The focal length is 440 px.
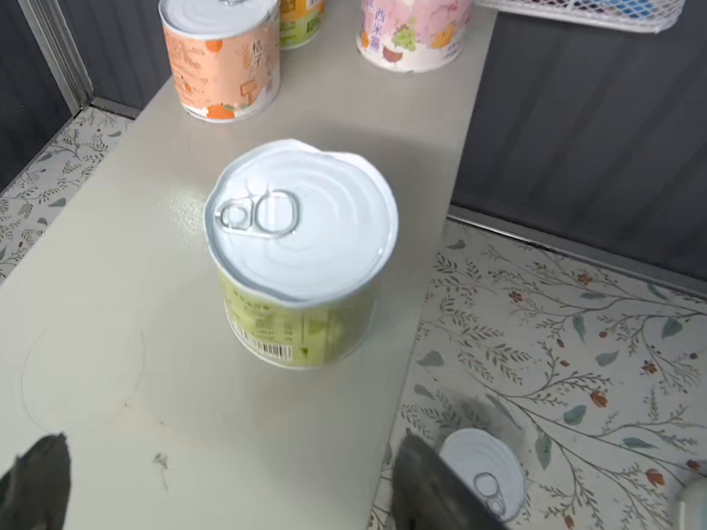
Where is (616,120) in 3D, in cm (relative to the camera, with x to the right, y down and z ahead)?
(27.8, -15.4, 57.0)

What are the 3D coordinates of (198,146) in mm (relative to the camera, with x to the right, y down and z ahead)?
(-100, -72, 267)

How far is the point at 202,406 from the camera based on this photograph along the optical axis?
0.631 feet

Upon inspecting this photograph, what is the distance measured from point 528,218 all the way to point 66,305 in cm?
65.6

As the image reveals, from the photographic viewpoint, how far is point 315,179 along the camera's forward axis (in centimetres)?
18.3

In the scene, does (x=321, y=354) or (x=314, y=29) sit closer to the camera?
(x=321, y=354)

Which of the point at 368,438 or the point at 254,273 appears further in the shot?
the point at 368,438

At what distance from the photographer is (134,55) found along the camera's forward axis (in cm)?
68.3

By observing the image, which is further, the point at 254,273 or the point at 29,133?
the point at 29,133

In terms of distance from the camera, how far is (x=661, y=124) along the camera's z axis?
56.1 centimetres

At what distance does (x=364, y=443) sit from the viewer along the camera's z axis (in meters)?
0.196

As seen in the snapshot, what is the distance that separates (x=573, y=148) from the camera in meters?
0.612

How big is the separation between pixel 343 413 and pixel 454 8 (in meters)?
0.234

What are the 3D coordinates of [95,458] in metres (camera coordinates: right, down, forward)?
(-0.109, 0.078, 0.175)

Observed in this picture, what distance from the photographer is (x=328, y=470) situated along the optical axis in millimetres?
189

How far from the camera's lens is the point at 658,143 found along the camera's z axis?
22.86 inches

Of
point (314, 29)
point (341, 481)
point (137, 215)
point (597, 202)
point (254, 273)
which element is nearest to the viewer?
point (254, 273)

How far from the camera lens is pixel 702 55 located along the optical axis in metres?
0.497

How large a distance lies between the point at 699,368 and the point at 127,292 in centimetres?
65.1

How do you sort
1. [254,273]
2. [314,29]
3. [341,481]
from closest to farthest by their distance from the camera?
[254,273] → [341,481] → [314,29]

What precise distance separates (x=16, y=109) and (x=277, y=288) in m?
0.819

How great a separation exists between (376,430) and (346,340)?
0.035 m

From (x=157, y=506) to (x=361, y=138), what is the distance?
0.214 meters
